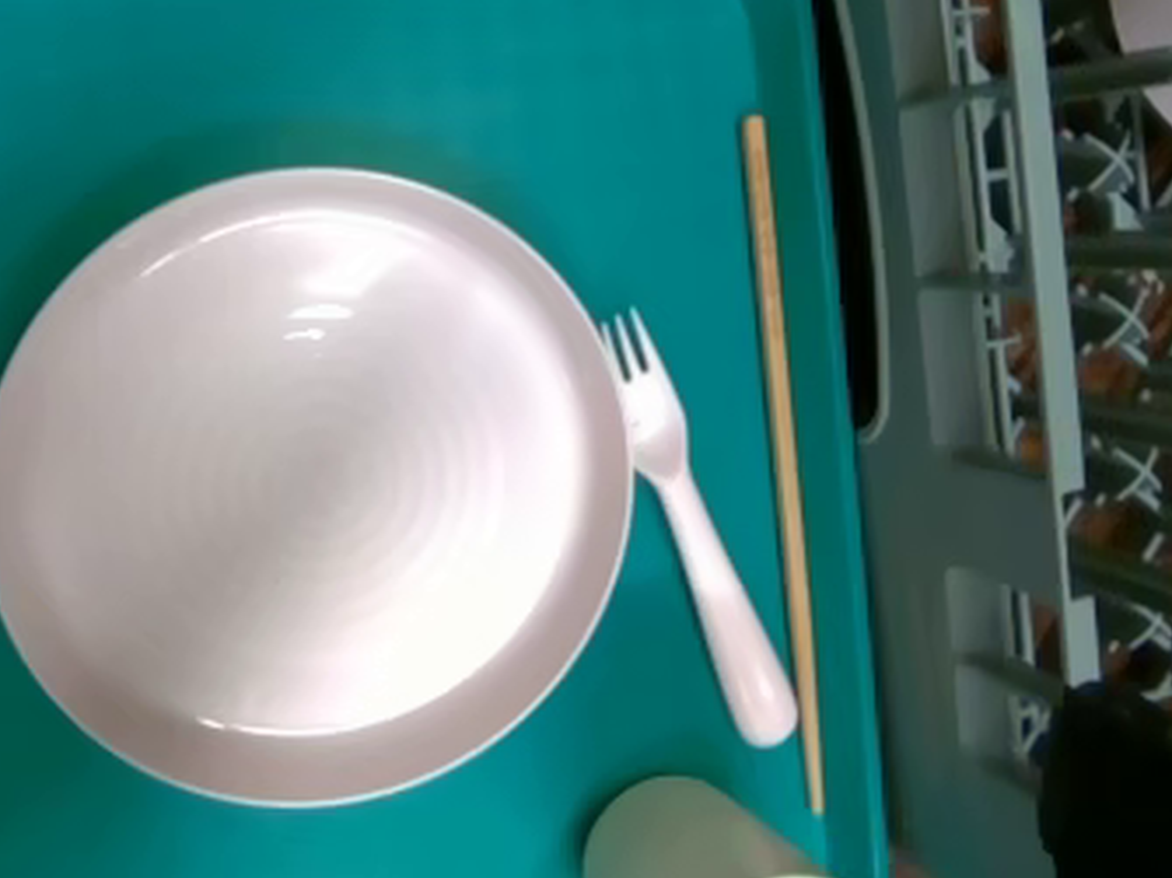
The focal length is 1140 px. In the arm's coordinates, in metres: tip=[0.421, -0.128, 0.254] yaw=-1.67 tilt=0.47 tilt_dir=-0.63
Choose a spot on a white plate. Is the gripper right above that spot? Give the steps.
White plate: at (313, 480)
Spot straight below the gripper: (294, 388)
Gap right in the picture ≈ 0.006 m
Gap up in the picture ≈ -0.029 m
Picture right, in the arm's axes = (cos(yaw), sin(yaw)) = (cos(-1.67), sin(-1.67)) = (-0.099, -0.995)
Picture up, in the arm's axes = (-sin(yaw), cos(yaw)) = (0.995, -0.099)
Move = gap right × picture right + gap up × picture up = 0.006 × (-0.099, -0.995) + (-0.029) × (0.995, -0.099) = (-0.029, -0.003) m
Goal = tip + move = (0.421, -0.128) + (-0.029, -0.003) = (0.392, -0.131) m
Length of the move = √((-0.029)² + (-0.003)²) = 0.029 m
Lined up (within 0.02 m)? 0.029 ≥ 0.02, so no
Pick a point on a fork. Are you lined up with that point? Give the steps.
Fork: at (764, 708)
Spot straight below the gripper: (294, 388)
Gap right in the picture ≈ 0.154 m
Gap up in the picture ≈ -0.110 m
Picture right, in the arm's axes = (cos(yaw), sin(yaw)) = (cos(-1.67), sin(-1.67)) = (-0.099, -0.995)
Picture up, in the arm's axes = (-sin(yaw), cos(yaw)) = (0.995, -0.099)
Move = gap right × picture right + gap up × picture up = 0.154 × (-0.099, -0.995) + (-0.110) × (0.995, -0.099) = (-0.125, -0.142) m
Goal = tip + move = (0.421, -0.128) + (-0.125, -0.142) = (0.296, -0.270) m
Length of the move = √((-0.125)² + (-0.142)²) = 0.189 m
Lined up (within 0.02 m)? 0.189 ≥ 0.02, so no
